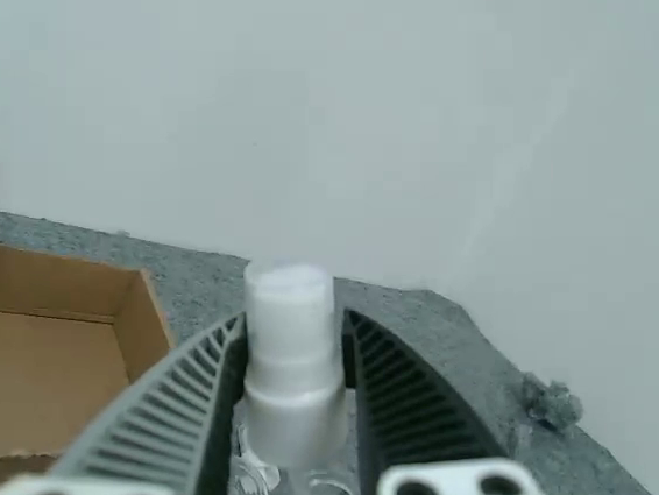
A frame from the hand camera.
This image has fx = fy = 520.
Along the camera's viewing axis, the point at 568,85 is 689 mm out.
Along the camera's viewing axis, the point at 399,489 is 74 mm out.
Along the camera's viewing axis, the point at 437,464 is 83 mm out.
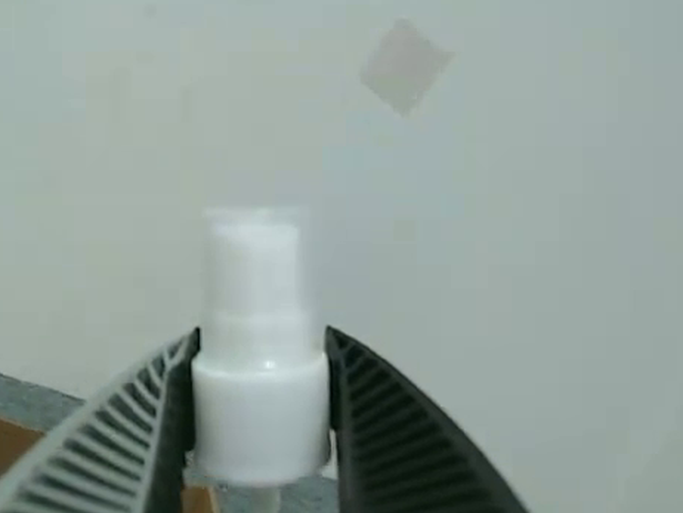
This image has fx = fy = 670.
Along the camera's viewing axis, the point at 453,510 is 87 mm out.
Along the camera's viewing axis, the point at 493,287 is 643 mm out.
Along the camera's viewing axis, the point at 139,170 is 499 mm out.
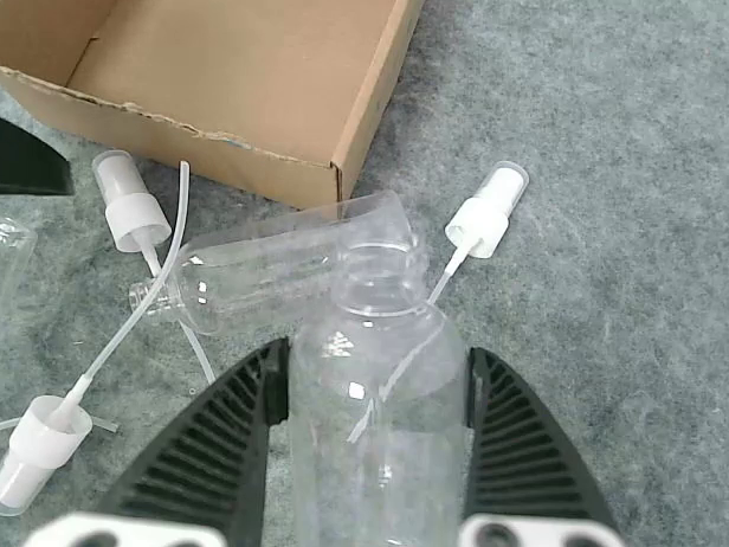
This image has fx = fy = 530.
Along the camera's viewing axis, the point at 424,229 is 252 mm out.
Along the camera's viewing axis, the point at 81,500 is 216 mm out.
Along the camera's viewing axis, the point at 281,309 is 232 mm out.
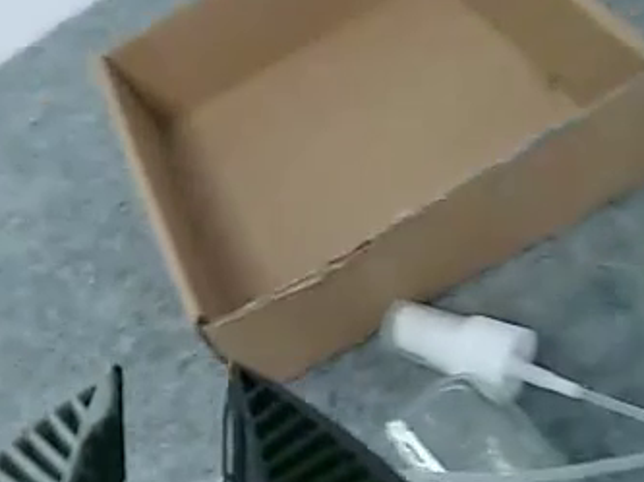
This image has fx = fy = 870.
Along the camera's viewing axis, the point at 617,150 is 304 mm out.
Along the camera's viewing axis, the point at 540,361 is 289 mm out.
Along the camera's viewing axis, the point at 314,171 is 368 mm out.
